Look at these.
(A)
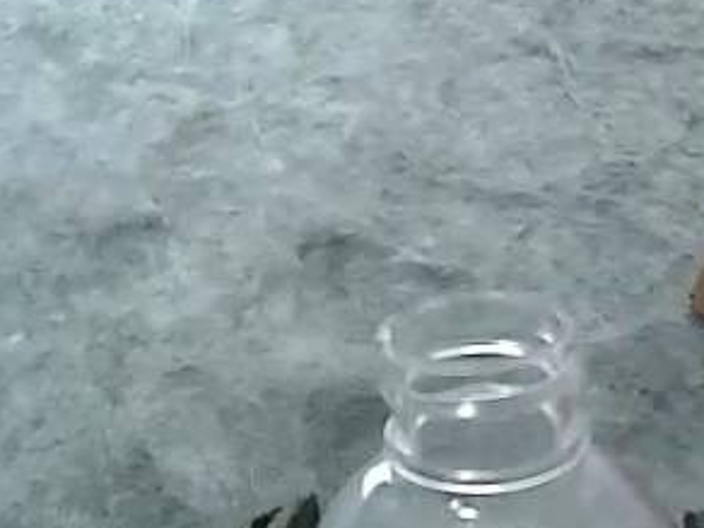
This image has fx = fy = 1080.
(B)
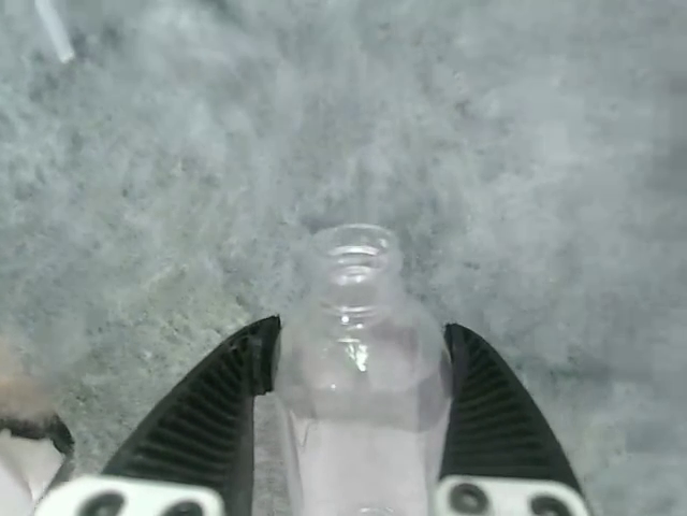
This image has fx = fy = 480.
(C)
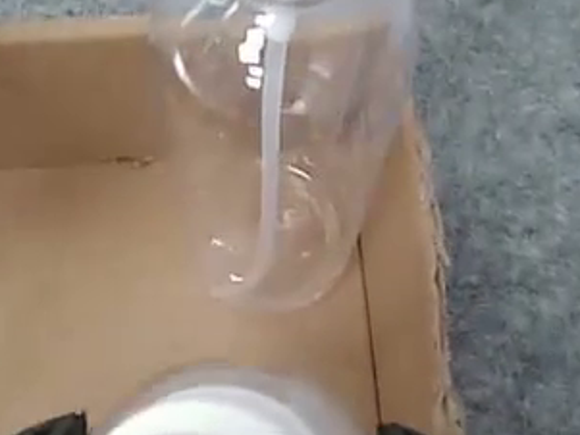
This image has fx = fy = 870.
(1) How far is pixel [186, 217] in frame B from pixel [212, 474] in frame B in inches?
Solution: 3.0 inches
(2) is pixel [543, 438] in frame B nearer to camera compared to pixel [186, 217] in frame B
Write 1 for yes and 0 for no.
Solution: 1
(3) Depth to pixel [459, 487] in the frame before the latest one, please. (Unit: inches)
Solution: 3.1 inches
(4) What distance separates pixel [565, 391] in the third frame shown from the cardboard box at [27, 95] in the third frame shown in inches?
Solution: 6.2 inches
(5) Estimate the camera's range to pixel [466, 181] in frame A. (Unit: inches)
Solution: 11.0 inches
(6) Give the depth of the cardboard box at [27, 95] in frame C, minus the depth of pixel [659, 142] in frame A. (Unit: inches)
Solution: -3.2 inches
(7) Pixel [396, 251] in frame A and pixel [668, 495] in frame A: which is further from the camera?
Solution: pixel [396, 251] in frame A
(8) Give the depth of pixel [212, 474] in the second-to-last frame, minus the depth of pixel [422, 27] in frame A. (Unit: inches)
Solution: -9.2 inches
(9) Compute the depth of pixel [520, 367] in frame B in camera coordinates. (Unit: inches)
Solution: 6.0 inches
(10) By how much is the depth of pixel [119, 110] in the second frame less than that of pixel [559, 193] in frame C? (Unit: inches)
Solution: 5.3 inches
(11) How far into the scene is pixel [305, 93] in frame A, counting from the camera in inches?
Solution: 11.6 inches
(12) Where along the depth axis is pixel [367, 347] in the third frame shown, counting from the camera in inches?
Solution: 9.1 inches
